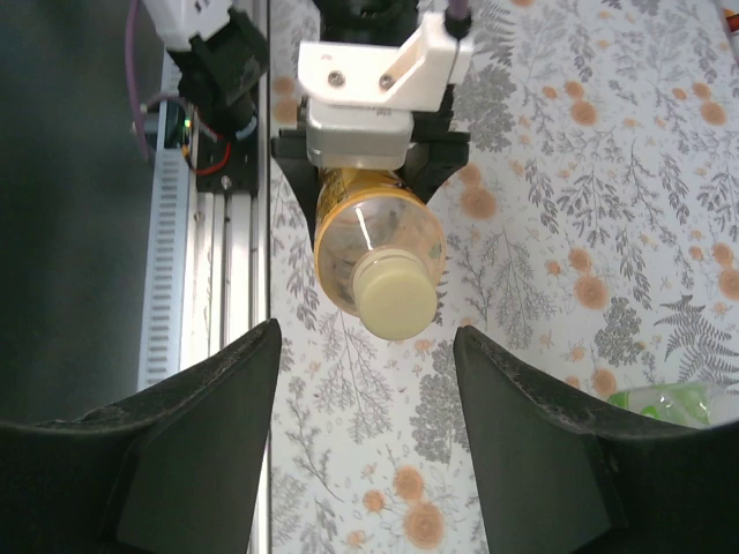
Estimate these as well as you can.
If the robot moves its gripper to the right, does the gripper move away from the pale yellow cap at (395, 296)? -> no
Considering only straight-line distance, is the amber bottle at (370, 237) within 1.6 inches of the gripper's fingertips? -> no
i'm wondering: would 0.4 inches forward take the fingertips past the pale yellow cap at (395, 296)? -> no
